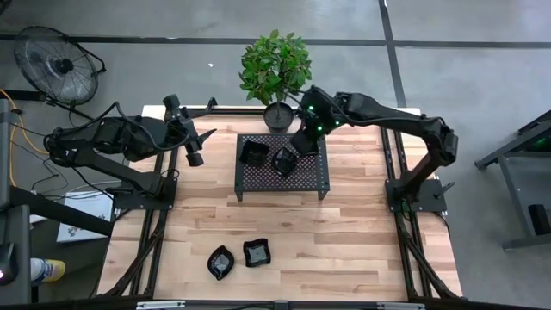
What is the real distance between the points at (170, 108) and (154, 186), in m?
0.372
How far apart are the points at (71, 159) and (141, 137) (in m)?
0.344
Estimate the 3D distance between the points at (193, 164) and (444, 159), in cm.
62.0
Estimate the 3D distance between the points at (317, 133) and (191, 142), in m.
0.348
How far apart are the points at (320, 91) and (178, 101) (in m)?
0.343
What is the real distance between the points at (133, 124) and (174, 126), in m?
0.093
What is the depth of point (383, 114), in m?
0.667
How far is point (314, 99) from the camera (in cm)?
69.0
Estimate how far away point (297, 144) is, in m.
0.764
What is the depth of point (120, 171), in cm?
83.5
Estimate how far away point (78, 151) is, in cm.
73.8
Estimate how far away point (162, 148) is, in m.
0.625
